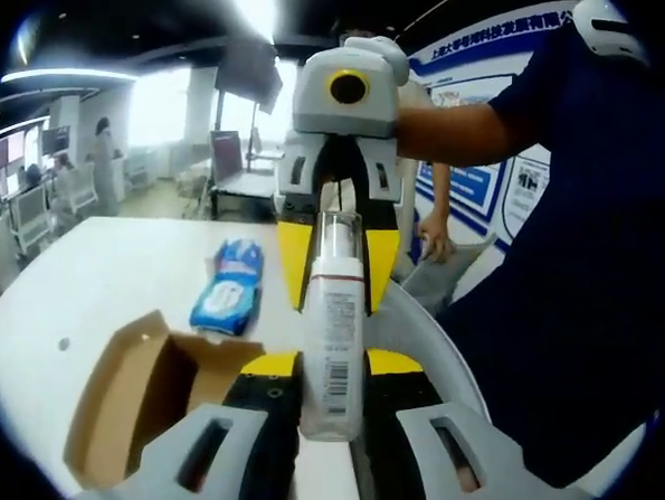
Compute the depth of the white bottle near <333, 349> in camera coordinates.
Approximately 9.7 centimeters.
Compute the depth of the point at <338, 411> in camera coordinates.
Approximately 8.4 centimeters.
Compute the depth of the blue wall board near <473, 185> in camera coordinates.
Approximately 151.9 centimeters.
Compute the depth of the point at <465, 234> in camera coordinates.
Approximately 163.1 centimeters.
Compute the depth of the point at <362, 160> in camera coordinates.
Approximately 15.9 centimeters.
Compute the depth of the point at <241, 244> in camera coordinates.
Approximately 60.0 centimeters.
